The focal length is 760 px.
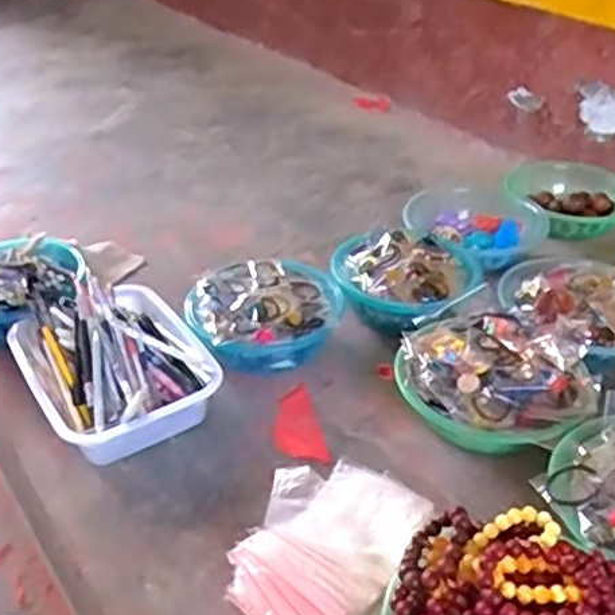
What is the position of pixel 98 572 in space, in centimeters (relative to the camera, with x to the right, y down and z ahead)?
(-22.7, 28.9, 82.2)

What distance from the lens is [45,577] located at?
1.022 metres

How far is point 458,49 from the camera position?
1.714 meters

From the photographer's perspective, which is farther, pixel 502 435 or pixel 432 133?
pixel 432 133

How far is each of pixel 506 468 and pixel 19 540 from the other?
0.687m

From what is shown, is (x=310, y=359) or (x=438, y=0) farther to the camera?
(x=438, y=0)

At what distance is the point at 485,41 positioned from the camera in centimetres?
160.3

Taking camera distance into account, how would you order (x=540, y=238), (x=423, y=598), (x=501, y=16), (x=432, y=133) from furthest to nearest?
1. (x=432, y=133)
2. (x=501, y=16)
3. (x=540, y=238)
4. (x=423, y=598)

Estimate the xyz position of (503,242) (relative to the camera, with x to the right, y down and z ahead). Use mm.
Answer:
(341, -112, 1313)

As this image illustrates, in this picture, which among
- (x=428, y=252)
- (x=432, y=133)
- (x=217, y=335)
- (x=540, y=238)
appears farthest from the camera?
(x=432, y=133)

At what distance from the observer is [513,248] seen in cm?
131.1

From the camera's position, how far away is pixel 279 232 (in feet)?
4.613

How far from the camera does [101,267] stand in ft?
4.407

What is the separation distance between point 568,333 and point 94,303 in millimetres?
632

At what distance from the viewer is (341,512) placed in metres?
0.818

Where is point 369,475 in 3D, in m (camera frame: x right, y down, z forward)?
(0.071, 0.192, 0.864)

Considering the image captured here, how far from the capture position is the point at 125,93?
6.574ft

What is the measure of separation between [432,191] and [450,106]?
0.541m

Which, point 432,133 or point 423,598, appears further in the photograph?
point 432,133

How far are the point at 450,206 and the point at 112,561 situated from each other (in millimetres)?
896

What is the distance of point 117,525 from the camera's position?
859mm

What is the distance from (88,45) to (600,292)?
72.85 inches

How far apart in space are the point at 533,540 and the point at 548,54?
3.629 feet
